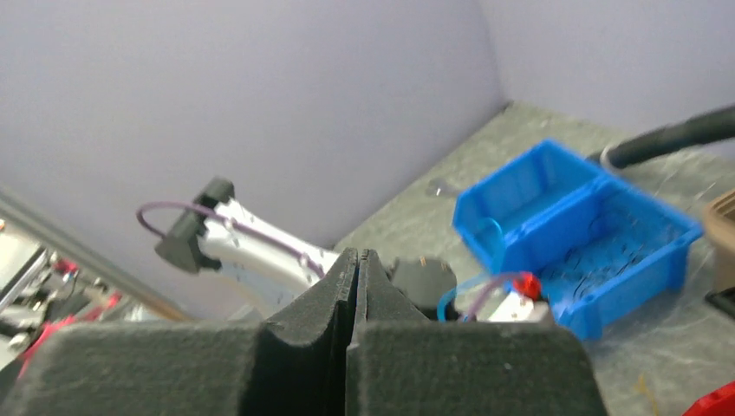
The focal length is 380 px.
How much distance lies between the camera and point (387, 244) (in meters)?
0.88

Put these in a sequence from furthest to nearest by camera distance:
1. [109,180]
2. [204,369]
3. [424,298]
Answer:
[109,180] > [424,298] > [204,369]

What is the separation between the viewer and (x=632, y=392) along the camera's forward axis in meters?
0.48

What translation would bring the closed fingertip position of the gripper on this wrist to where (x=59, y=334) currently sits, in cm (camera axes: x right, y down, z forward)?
(-2.2, -0.7, -11.6)

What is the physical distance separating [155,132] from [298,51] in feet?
1.04

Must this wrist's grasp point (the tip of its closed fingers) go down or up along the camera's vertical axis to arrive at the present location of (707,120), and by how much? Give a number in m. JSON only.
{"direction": "up", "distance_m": 0.140}

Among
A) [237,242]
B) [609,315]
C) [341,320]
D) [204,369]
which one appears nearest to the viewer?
[204,369]

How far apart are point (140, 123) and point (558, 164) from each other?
0.78 meters

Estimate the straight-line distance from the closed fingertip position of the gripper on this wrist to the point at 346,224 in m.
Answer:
0.85

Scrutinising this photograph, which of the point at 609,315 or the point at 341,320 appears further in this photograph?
the point at 609,315

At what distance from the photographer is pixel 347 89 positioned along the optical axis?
2.776 ft

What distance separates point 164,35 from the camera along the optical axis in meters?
0.65

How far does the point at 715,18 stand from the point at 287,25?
69.3cm

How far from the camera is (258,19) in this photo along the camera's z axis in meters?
0.71

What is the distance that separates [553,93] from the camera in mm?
893

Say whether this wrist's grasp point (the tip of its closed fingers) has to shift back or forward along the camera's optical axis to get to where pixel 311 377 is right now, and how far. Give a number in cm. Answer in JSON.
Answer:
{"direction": "back", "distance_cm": 9.9}

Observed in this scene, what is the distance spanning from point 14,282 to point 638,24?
1542 mm

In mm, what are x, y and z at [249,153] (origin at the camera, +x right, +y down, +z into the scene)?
(-269, -113, 806)

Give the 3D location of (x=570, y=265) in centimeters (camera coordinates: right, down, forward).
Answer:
(33.3, 10.1, 63.4)

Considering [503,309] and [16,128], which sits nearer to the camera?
[503,309]

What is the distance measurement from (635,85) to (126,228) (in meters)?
1.03

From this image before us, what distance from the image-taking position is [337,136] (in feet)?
2.89

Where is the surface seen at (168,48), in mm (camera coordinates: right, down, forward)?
(-366, -281, 662)

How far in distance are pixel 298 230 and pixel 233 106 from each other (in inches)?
13.11

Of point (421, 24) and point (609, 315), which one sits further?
point (421, 24)

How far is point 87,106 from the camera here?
0.64 m

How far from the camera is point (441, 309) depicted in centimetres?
35.2
